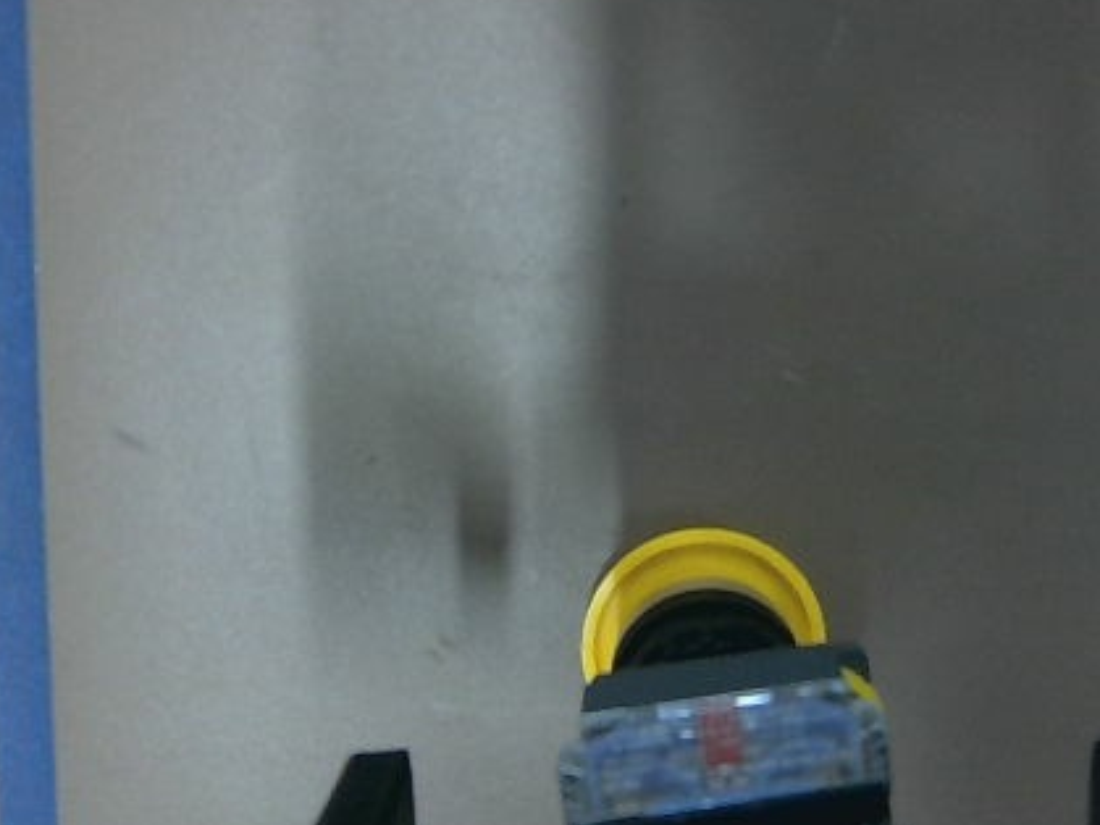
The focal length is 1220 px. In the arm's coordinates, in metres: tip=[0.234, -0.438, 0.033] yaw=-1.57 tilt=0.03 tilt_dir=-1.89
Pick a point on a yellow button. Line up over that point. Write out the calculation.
Yellow button: pixel (707, 758)
Spot straight below the gripper: (745, 780)
Error right in the image ≈ -0.006 m
Error up in the image ≈ 0.016 m
Image right, in the arm's axes = (cos(yaw), sin(yaw)) = (cos(-1.57), sin(-1.57)) = (0.001, -1.000)
Image up, in the arm's axes = (-sin(yaw), cos(yaw)) = (1.000, 0.001)
Move = error right × image right + error up × image up = -0.006 × (0.001, -1.000) + 0.016 × (1.000, 0.001) = (0.016, 0.006) m
Goal = tip + move = (0.234, -0.438) + (0.016, 0.006) = (0.250, -0.432) m
Length of the move = √(0.016² + 0.006²) = 0.017 m
Lined up before the move (within 0.02 m)? 0.017 < 0.02, so yes
